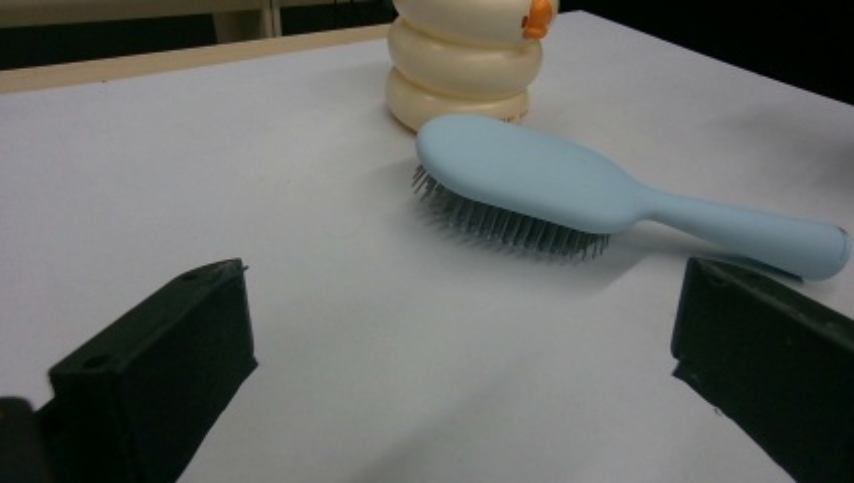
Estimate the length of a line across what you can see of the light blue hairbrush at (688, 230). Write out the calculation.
True size ≈ 22.2 cm
Edge pixels: (419, 160), (838, 269)
Apparent size = √((838 - 419)² + (269 - 160)²) = 433 px
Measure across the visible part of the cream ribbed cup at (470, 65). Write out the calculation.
True size ≈ 9.3 cm
Edge pixels: (393, 65), (540, 65)
Apparent size = 540 - 393 = 147 px
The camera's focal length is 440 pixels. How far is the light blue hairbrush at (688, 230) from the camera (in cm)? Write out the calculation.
Depth = focal length × true size / apparent size = 440 × 22.2 / 433 = 22.6 cm
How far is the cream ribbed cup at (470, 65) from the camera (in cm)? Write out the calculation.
Depth = focal length × true size / apparent size = 440 × 9.3 / 147 = 27.8 cm
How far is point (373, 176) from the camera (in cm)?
26.3
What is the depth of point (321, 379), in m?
0.162
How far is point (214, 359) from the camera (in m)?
0.077
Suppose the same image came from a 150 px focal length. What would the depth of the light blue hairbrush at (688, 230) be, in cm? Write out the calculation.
Depth = focal length × true size / apparent size = 150 × 22.2 / 433 = 7.7 cm
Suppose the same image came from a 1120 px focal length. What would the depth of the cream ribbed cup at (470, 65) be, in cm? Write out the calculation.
Depth = focal length × true size / apparent size = 1120 × 9.3 / 147 = 70.9 cm
